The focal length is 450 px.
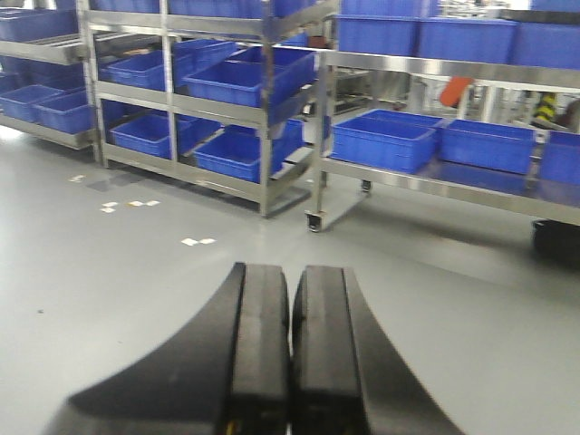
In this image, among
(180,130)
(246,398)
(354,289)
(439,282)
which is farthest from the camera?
(180,130)

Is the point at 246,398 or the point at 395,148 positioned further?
the point at 395,148

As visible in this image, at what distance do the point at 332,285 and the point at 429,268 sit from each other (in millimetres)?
2000

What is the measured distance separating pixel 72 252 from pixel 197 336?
215.1cm

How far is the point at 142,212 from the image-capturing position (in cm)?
240.0

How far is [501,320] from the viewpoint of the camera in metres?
1.661

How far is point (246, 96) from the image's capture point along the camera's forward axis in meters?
2.181

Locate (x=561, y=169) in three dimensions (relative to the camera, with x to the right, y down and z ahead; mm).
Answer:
(1148, -111, 1837)

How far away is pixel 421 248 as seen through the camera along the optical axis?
2.139 meters

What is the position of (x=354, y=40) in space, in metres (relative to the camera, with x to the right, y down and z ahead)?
(0.319, -0.665, 1.904)

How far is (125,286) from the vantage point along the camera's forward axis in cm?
177.9

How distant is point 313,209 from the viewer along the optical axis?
7.421 feet

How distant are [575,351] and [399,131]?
4.060ft

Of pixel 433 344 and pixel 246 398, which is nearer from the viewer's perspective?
pixel 246 398

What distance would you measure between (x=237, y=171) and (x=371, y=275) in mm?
941

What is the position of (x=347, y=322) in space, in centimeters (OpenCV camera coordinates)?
(1.4, 2.6, 9.2)

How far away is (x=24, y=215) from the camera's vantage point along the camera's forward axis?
92.68 inches

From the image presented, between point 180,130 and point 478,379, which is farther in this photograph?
point 180,130

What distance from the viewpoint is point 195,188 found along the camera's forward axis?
2.706 meters

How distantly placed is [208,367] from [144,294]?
177.7cm

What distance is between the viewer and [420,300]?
1755 millimetres

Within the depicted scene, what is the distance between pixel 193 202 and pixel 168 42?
862 millimetres

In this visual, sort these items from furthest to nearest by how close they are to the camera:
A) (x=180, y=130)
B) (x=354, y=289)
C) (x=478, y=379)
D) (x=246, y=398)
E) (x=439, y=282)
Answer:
1. (x=180, y=130)
2. (x=439, y=282)
3. (x=478, y=379)
4. (x=354, y=289)
5. (x=246, y=398)
